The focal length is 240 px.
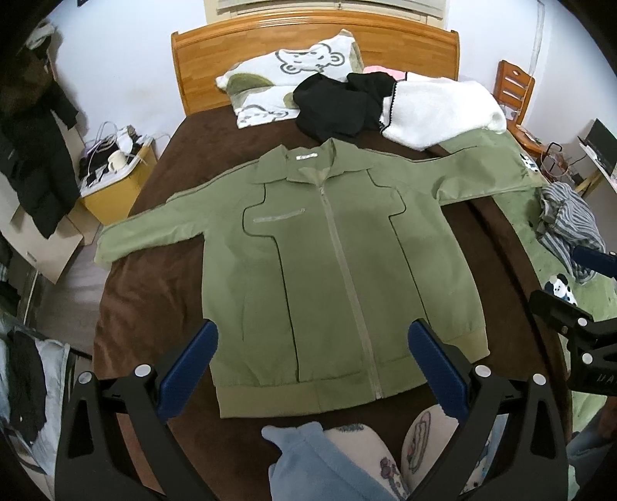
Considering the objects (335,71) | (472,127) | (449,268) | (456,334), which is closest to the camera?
(456,334)

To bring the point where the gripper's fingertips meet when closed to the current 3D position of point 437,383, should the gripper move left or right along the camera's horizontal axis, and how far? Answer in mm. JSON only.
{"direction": "right", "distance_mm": 50}

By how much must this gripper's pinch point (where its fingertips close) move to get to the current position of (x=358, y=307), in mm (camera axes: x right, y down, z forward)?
(81, 52, 253)

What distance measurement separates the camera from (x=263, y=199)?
532 mm

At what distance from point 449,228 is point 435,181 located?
16.3 cm

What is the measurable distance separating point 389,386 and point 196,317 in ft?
1.127

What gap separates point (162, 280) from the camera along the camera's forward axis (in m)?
0.418

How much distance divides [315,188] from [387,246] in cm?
22.4

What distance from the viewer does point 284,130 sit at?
0.746 m

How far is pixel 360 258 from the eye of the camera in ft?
1.439

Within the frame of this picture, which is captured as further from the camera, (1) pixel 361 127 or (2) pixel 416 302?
(1) pixel 361 127

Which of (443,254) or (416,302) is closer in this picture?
(416,302)

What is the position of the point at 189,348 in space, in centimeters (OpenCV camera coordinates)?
(-4.8, 3.7, 8.0)

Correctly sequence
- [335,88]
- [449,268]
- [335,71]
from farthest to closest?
[335,71]
[335,88]
[449,268]

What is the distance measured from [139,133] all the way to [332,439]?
5.494 ft

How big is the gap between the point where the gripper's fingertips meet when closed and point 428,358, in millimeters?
69

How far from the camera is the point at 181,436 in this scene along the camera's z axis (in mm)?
253

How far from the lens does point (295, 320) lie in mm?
374

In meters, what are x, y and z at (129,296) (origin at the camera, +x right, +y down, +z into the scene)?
(-0.385, 0.088, 0.390)

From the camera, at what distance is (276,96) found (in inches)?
31.54

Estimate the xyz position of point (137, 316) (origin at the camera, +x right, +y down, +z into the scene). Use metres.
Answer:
(-0.346, 0.122, 0.368)

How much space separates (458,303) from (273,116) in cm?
87.2

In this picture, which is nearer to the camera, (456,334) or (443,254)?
(456,334)

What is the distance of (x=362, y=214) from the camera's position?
0.499 meters

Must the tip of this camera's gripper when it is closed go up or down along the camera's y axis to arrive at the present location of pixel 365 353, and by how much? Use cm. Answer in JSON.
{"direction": "down", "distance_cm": 11.8}

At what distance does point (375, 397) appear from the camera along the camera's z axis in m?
0.301

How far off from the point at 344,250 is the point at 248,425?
0.353 meters
